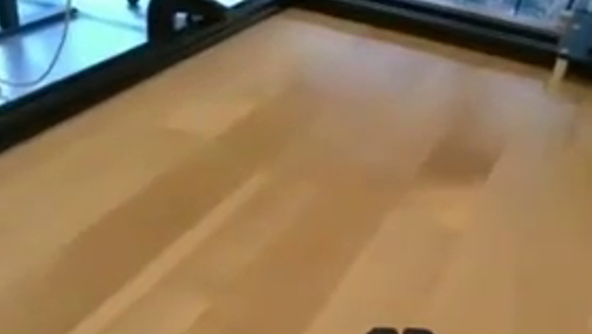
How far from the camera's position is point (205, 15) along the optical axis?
2.230 feet

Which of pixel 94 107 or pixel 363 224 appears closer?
pixel 363 224

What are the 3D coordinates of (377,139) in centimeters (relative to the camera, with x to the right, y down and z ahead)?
(6.3, -2.0, 52.4)

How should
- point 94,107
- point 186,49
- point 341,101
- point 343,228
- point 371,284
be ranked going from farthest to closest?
point 186,49, point 341,101, point 94,107, point 343,228, point 371,284

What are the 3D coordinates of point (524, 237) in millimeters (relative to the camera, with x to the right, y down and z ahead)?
(143, 44, 421)

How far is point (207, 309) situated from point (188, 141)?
0.182 m

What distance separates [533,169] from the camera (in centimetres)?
50.4

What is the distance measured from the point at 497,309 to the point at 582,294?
0.057m

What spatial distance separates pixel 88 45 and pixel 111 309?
2793 millimetres

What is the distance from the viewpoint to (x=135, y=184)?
0.434 m

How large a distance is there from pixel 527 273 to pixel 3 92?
7.859 ft

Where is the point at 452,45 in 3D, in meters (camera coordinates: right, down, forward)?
(0.168, -0.128, 0.744)

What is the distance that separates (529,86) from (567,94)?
0.037m

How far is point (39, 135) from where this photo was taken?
47.9 cm

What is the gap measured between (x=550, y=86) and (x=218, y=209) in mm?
399

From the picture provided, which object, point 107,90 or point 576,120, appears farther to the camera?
point 576,120

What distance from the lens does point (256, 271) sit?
1.205 ft

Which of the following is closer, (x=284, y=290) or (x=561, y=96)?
(x=284, y=290)

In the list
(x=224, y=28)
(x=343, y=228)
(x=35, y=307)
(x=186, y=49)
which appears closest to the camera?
(x=35, y=307)

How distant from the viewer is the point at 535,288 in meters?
0.374

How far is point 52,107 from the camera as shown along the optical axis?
1.623 ft

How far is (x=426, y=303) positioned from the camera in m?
0.354

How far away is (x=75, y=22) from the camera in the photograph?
3.169 m
